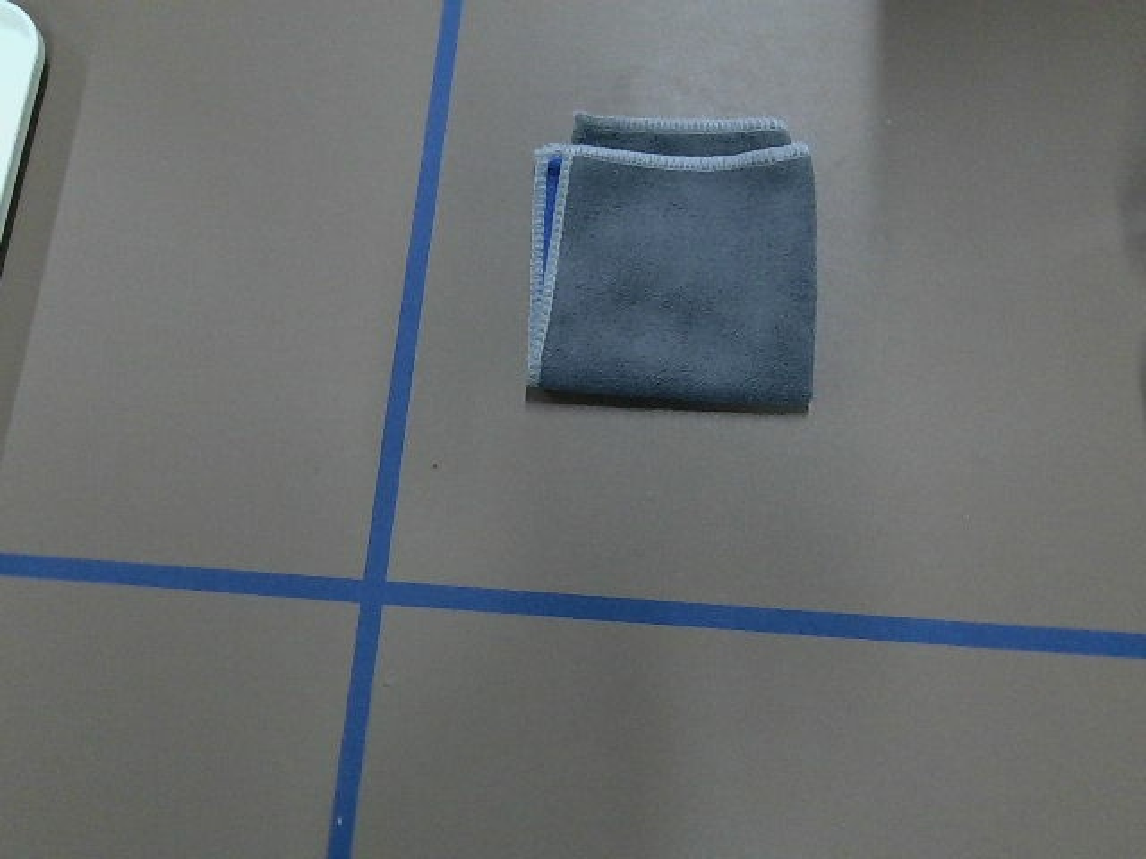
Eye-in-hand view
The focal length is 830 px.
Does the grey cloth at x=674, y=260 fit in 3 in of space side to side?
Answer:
No
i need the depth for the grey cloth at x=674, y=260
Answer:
The depth of the grey cloth at x=674, y=260 is 14.9 in.
